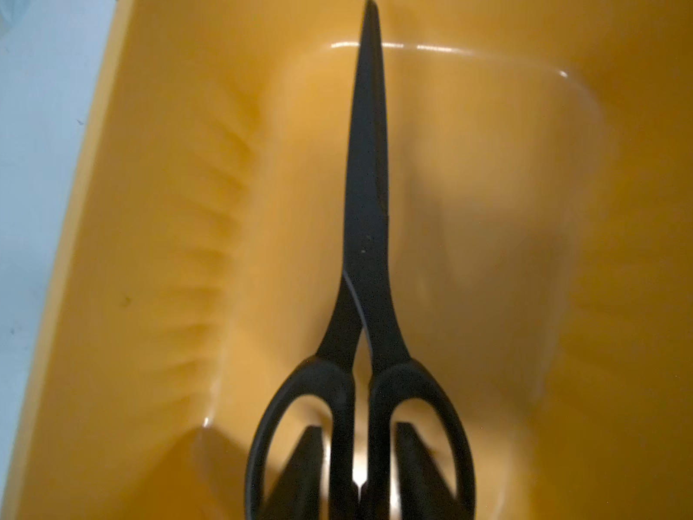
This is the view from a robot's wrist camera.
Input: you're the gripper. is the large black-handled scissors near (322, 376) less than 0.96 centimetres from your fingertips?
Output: nope
